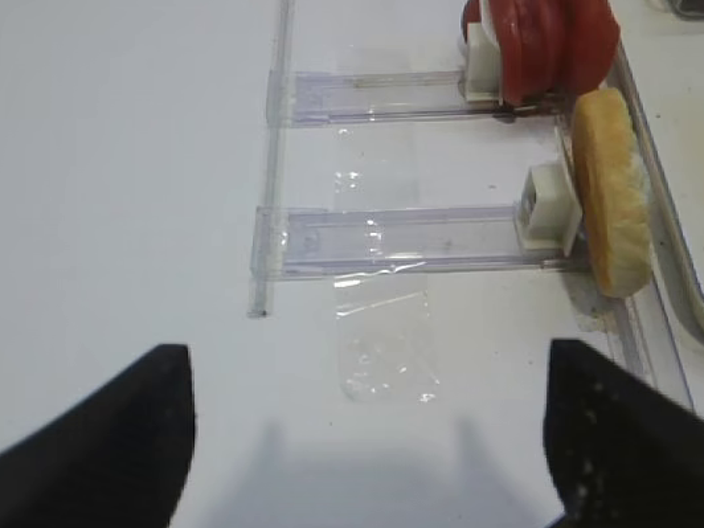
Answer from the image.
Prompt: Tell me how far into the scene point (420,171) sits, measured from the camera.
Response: 26.2 centimeters

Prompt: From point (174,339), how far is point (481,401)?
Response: 10.7 centimeters

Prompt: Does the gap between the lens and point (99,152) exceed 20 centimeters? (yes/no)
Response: yes

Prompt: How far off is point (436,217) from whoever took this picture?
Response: 24.9 centimeters

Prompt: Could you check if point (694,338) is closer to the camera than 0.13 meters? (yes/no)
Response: no

